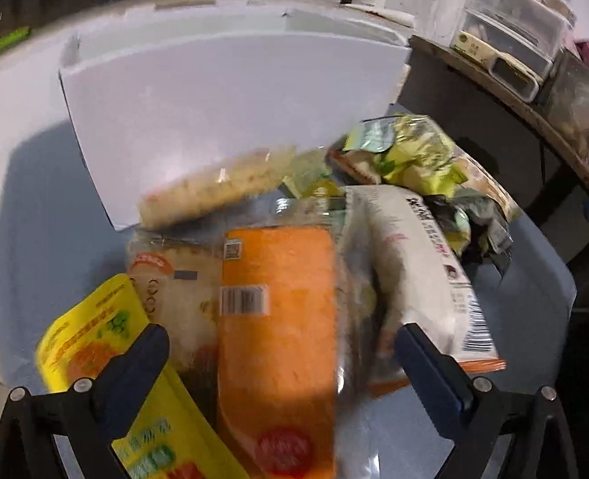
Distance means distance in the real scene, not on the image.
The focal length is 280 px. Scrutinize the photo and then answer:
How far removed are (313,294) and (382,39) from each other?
27.3 centimetres

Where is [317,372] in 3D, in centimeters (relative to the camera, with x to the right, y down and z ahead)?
(0.9, 5.2, 9.9)

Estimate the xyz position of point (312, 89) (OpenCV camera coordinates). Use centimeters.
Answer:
(1.4, -10.9, 18.1)

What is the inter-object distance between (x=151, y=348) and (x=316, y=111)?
19.6 centimetres

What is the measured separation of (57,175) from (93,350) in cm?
20.3

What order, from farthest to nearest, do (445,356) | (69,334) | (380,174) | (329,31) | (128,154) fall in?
(329,31), (380,174), (128,154), (69,334), (445,356)

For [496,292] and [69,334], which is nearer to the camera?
[69,334]

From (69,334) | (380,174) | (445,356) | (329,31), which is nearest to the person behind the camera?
(445,356)

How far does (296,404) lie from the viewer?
0.093 m

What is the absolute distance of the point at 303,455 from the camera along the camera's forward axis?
8.3cm

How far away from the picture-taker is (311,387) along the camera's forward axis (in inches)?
3.79

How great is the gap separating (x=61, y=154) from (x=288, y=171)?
0.250 m

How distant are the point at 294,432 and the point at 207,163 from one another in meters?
0.165

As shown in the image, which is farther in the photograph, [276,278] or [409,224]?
[409,224]

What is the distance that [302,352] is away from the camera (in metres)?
0.103

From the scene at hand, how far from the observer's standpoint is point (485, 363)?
0.100 meters

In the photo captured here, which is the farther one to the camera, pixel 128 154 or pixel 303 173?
pixel 303 173

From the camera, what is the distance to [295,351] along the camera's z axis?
103 mm

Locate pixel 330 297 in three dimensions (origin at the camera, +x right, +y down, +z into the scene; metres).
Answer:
(0.016, 0.025, 0.116)

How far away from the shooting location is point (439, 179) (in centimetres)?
17.5

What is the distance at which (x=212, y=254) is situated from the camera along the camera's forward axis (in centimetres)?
14.7

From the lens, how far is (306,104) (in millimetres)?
189
